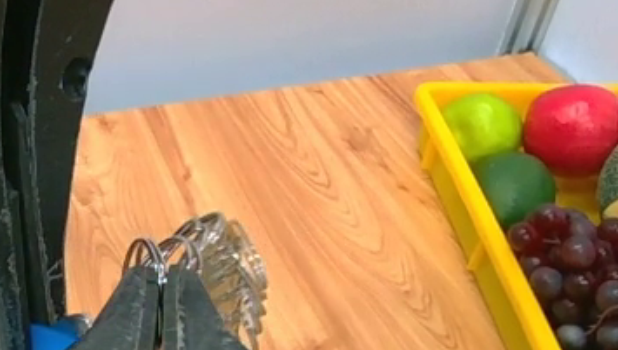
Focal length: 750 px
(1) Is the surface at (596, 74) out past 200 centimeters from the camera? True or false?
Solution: False
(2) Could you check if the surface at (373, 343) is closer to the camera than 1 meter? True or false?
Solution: True
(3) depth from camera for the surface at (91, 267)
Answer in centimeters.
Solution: 55.6 centimeters
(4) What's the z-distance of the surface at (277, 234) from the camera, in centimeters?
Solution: 61.8 centimeters
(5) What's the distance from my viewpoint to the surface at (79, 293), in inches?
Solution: 21.0 inches
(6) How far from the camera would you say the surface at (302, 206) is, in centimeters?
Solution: 64.8 centimeters
